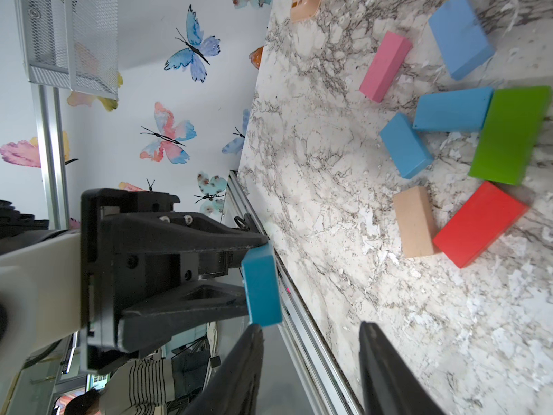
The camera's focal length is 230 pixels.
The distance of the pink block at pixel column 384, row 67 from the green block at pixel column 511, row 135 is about 5.5 inches.
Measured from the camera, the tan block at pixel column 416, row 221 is 8.4 inches away.
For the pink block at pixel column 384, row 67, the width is 1.2 inches.
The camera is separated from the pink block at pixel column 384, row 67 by 9.8 inches.
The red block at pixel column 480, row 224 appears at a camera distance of 6.8 inches.
